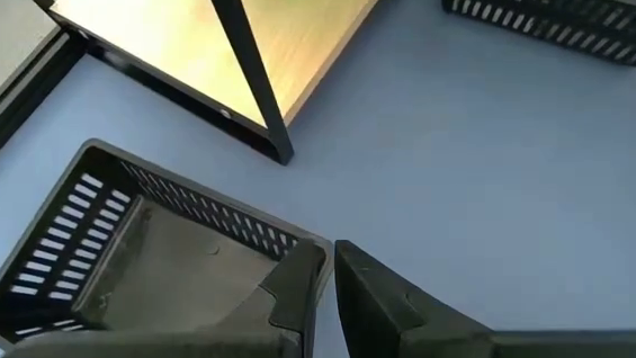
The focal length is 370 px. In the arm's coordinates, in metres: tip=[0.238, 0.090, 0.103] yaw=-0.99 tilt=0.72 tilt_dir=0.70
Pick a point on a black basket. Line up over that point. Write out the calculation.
Black basket: at (591, 20)
Going straight down, the gripper lands at: (327, 293)
Error right in the image ~ 0.160 m
Error up in the image ~ 0.149 m
Image right, in the arm's axes = (cos(yaw), sin(yaw)) = (cos(-0.99), sin(-0.99)) = (0.549, -0.836)
Image up, in the arm's axes = (-sin(yaw), cos(yaw)) = (0.836, 0.549)
Move = error right * image right + error up * image up = 0.160 * (0.549, -0.836) + 0.149 * (0.836, 0.549) = (0.212, -0.052) m
Goal = tip + move = (0.238, 0.090) + (0.212, -0.052) = (0.450, 0.038) m
Length of the move = sqrt(0.212**2 + (-0.052)**2) = 0.218 m
Already lined up (within 0.02 m)? 0.218 >= 0.02, so no
